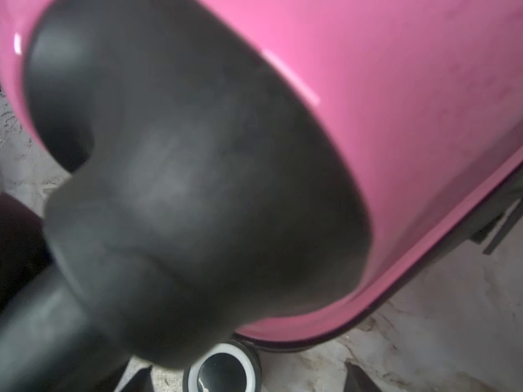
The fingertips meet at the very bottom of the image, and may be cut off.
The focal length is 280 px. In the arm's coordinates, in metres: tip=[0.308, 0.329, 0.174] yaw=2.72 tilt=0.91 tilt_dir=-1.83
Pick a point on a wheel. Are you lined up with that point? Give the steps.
Wheel: at (222, 380)
Going straight down, the gripper lands at: (288, 370)
Offset right in the image ≈ -0.041 m
Offset up in the image ≈ -0.005 m
Image right, in the arm's axes = (cos(yaw), sin(yaw)) = (cos(2.72), sin(2.72)) = (-0.912, 0.409)
Image up, in the arm's axes = (-sin(yaw), cos(yaw)) = (-0.409, -0.912)
Move = offset right · image right + offset up · image up = -0.041 · (-0.912, 0.409) + (-0.005) · (-0.409, -0.912) = (0.039, -0.012) m
Target = tip + move = (0.308, 0.329) + (0.039, -0.012) = (0.347, 0.317) m
Length of the move = √(0.039² + (-0.012)²) = 0.041 m
Lined up (within 0.02 m)? 0.041 ≥ 0.02, so no
